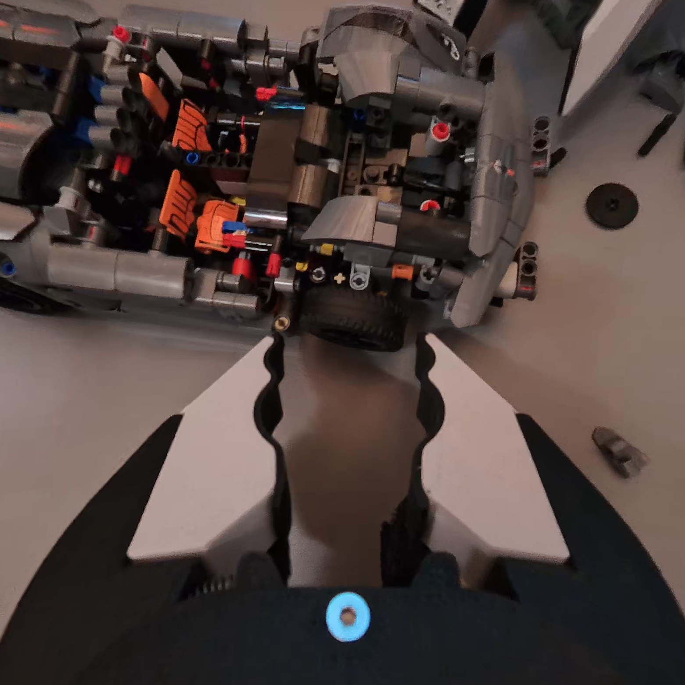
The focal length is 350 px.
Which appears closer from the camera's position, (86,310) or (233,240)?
(233,240)

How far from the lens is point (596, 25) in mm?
143

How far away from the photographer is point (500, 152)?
0.129m

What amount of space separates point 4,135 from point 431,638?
17.4 centimetres

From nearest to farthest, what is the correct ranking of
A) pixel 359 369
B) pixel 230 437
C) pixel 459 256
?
pixel 230 437, pixel 459 256, pixel 359 369

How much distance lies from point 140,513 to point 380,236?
0.099 m

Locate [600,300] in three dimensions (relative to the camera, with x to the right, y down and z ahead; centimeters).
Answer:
(12.5, -2.0, 16.9)

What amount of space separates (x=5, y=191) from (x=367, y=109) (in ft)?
0.416

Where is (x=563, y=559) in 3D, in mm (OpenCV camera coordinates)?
(38, 37, 56)

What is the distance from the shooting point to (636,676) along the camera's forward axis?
0.138ft

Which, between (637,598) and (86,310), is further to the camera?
(86,310)

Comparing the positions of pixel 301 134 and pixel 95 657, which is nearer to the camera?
pixel 95 657

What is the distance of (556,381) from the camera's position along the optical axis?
0.160 m

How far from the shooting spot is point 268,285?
0.147m

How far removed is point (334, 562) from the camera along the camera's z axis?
14.5cm

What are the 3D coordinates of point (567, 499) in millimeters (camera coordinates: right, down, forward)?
(45, 31, 66)

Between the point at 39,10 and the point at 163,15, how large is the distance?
46 mm

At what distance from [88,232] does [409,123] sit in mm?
124

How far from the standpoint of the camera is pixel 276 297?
0.148 m

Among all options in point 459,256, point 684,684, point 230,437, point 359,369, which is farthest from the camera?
point 359,369

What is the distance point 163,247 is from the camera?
5.26 inches

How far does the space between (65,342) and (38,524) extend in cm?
8.5

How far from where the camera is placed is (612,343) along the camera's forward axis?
0.163 m
